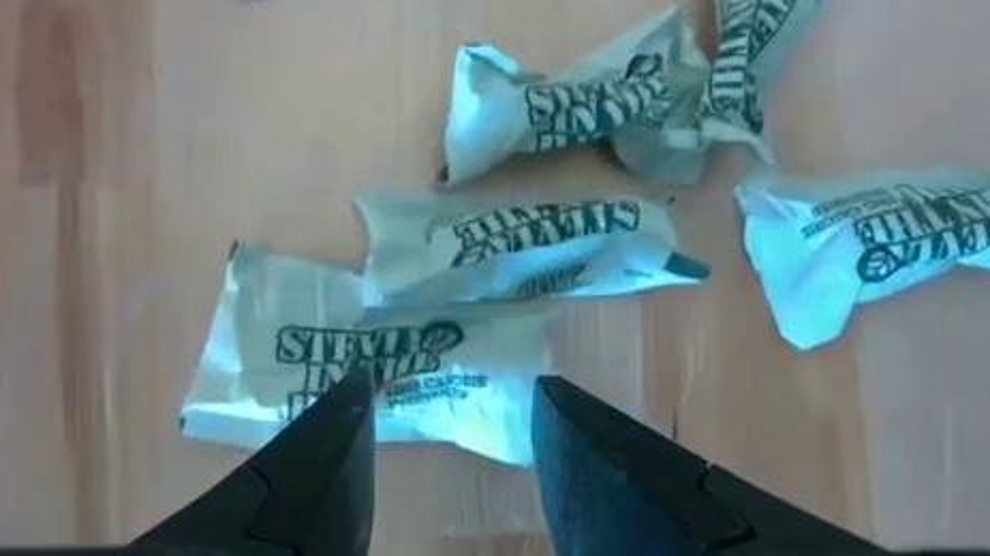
If the picture were rotated 90 degrees to the right, would the wrapper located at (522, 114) sit below or above the crinkled packet located at (854, 238)?

above

Which way, left or right, would the wrapper travel in the picture if someone kicked it straight away from the crinkled packet located at (854, 238)?

left

Which of the crinkled packet located at (854, 238) or the wrapper sits with a smaller gap to the image's upper border?

the wrapper

